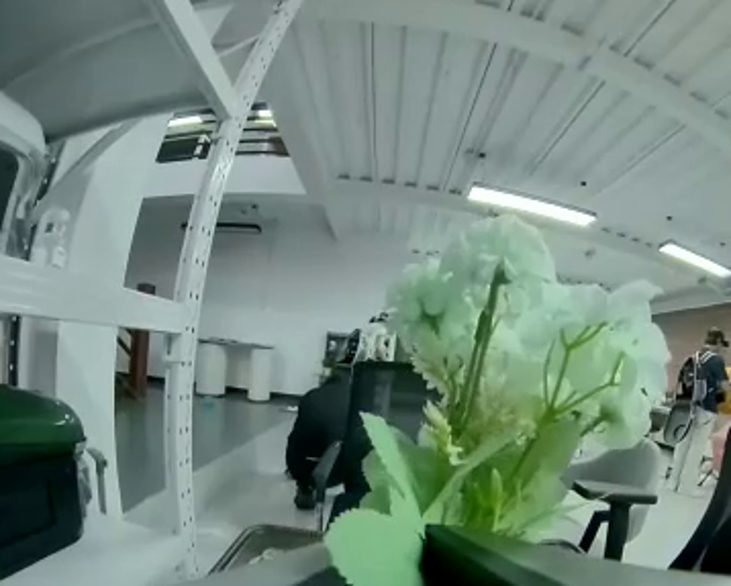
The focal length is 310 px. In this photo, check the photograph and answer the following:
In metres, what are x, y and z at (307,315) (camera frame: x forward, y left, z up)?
(4.327, 0.809, -0.296)

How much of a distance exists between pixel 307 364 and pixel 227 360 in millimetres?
1090

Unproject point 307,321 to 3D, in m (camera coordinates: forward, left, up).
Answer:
(4.306, 0.808, -0.379)

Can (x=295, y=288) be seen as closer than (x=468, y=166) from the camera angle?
No

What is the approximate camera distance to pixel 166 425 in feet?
1.584

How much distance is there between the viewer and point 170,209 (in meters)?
4.534

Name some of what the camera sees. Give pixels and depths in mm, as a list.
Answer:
- flowers (519, 372): 105 mm

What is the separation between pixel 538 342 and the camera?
0.106 m

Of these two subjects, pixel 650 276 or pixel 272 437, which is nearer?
pixel 272 437

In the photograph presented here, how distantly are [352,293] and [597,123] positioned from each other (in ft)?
11.195

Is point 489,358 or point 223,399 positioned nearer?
point 489,358

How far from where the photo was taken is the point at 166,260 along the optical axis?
14.228 feet

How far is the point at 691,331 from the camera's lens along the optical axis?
10.513 feet

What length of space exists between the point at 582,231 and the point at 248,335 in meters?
4.485

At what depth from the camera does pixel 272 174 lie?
3.617 meters

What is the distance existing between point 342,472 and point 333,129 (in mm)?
2765

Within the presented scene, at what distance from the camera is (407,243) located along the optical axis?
4631mm

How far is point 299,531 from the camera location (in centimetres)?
44.0
